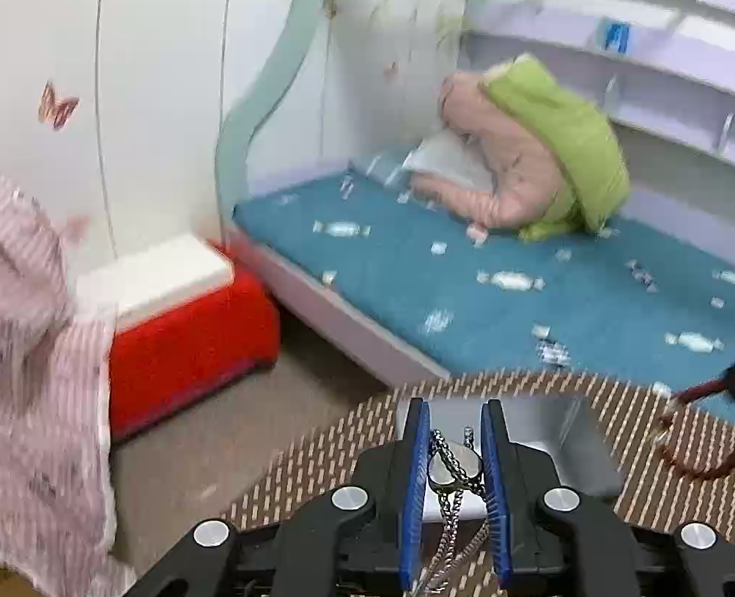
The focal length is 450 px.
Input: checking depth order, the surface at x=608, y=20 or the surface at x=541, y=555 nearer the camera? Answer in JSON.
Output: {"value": "surface at x=541, y=555"}
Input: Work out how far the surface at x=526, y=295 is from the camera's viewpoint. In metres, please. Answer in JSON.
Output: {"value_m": 1.1}
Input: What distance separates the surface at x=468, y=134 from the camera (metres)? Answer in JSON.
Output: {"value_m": 1.4}
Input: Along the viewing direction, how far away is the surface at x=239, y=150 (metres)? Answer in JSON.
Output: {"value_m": 1.4}
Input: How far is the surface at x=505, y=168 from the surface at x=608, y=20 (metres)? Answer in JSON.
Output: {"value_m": 0.8}
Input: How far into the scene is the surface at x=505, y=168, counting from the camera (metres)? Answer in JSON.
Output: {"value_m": 1.3}
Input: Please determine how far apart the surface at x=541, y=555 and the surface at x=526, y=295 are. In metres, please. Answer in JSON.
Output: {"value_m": 1.1}
